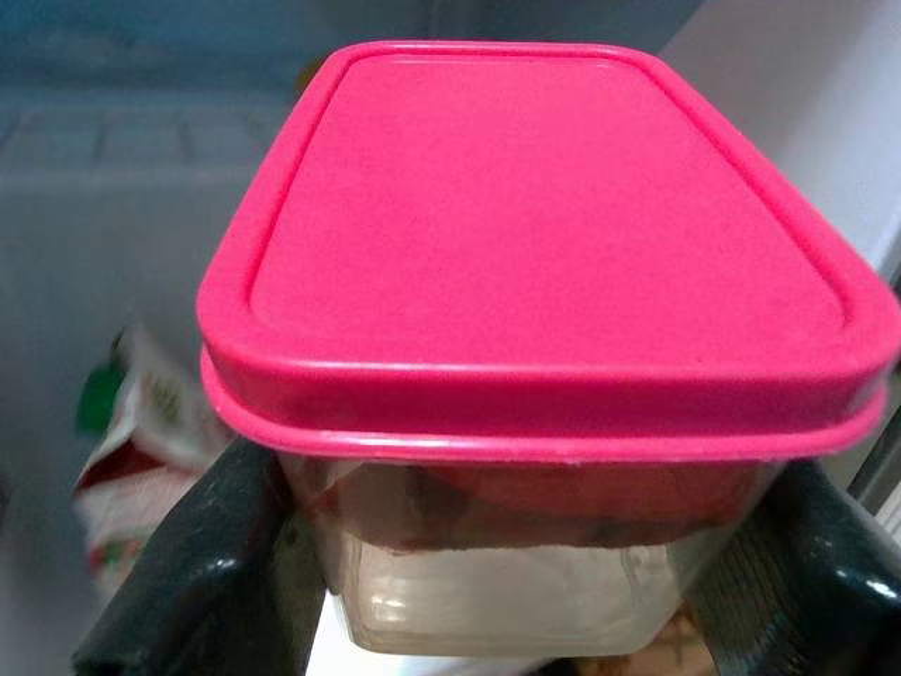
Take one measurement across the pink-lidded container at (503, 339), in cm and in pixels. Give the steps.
True span ≈ 8.4 cm
Edge pixels: (292, 115), (710, 557)
Apparent span = √((710 - 292)² + (557 - 115)²) = 608 px
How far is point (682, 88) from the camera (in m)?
0.10
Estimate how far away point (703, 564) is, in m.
0.07
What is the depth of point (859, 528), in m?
0.06
